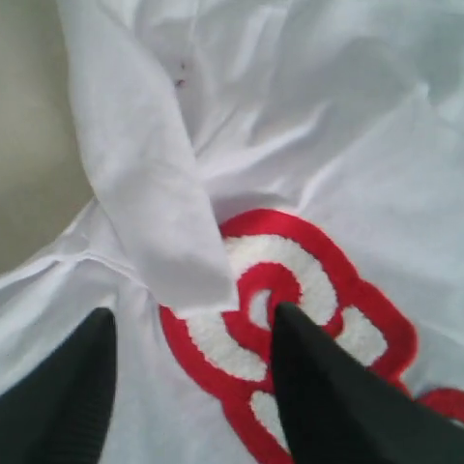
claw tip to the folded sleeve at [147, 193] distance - 120 mm
